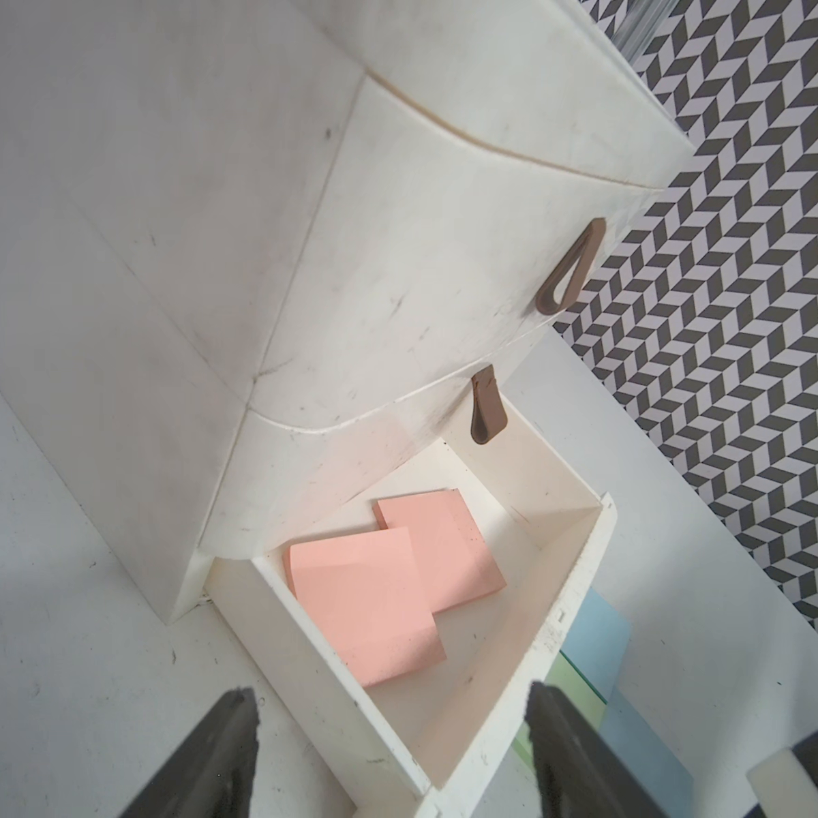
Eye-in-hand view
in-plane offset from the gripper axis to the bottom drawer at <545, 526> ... Right 5 inches, then down 5 inches
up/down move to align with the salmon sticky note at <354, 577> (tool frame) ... Down 4 inches
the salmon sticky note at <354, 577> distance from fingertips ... 7 inches
